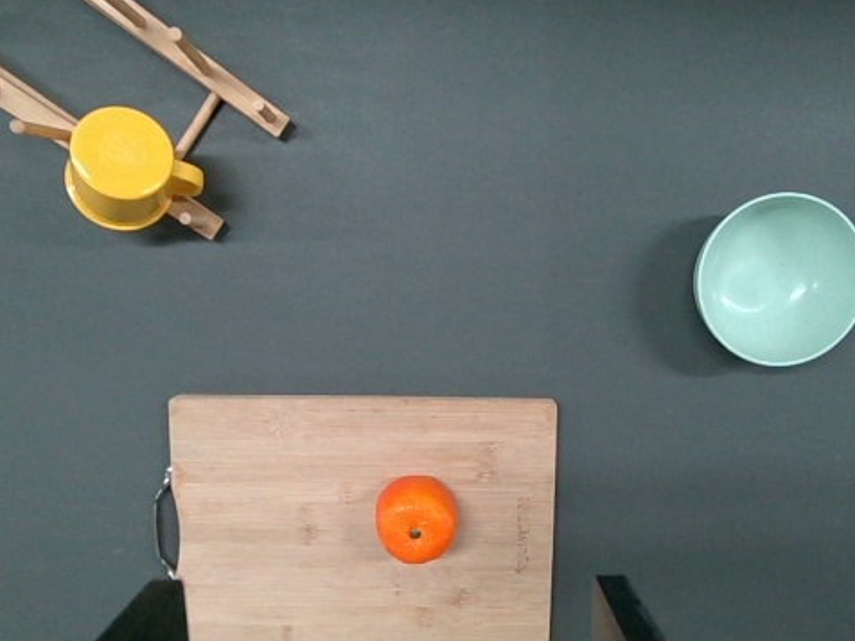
Q: Can you estimate how far the cutting board at x=290, y=575 is from the orange at x=417, y=514, in m? Return JSON.
A: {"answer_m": 0.148}
Q: Edge to edge, how wide is the orange, in m? Return JSON.
A: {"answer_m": 0.064}
